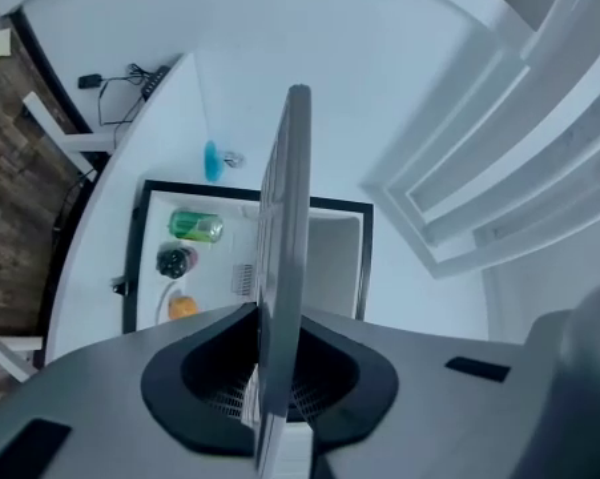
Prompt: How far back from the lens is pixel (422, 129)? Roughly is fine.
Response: 0.77 meters

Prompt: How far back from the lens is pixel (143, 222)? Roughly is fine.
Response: 0.32 meters

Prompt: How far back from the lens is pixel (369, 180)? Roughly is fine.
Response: 1.11 meters

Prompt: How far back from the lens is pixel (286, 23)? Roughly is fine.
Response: 0.37 meters

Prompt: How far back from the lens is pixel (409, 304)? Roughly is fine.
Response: 1.03 meters

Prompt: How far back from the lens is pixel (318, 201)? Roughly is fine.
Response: 0.38 meters

